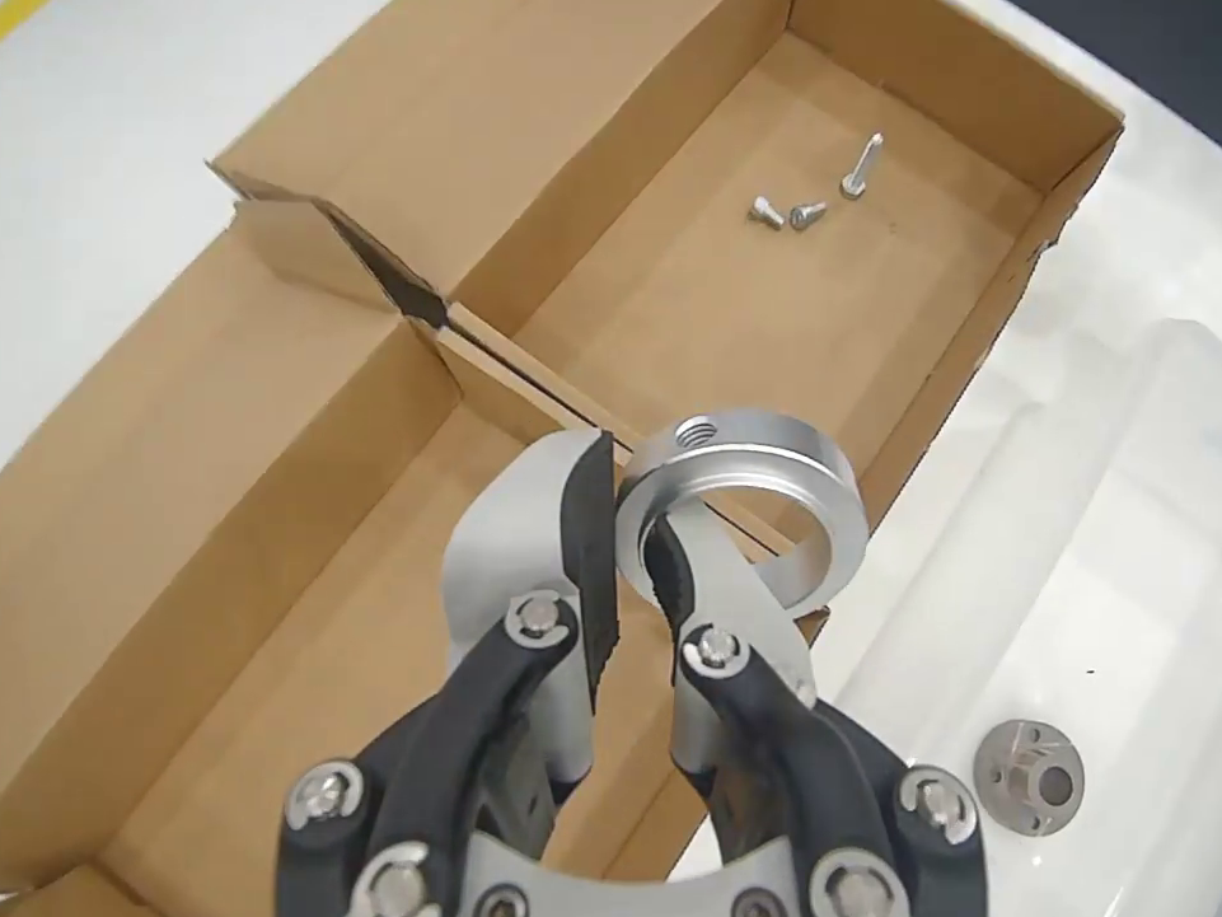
Query: Does a band rising from the image's bottom edge touch the flange at x=1031, y=775 before it touches the silver shaft collar at x=743, y=475?
A: yes
B: no
Result: A
Query: If you scatter-plot the objects' pixel coordinates on matplotlib's default y-up axes without inverting them, which of the flange at x=1031, y=775 or the silver shaft collar at x=743, y=475 is plotted lower?
A: the silver shaft collar
B: the flange
Result: A
Query: If a point cloud filter discards everything beyond a cutoff distance, which of the silver shaft collar at x=743, y=475 or the flange at x=1031, y=775 could survive while the other is cut?
A: the silver shaft collar
B: the flange
Result: A
Query: If the image were wrongly displayed as its mirror image, which way would one look from the silver shaft collar at x=743, y=475 to find the flange at x=1031, y=775, left or right?
A: right
B: left
Result: B
Query: From the camera's perspective, is 'to the left of the flange at x=1031, y=775' a wrong description of where the silver shaft collar at x=743, y=475 is?
A: yes
B: no
Result: B
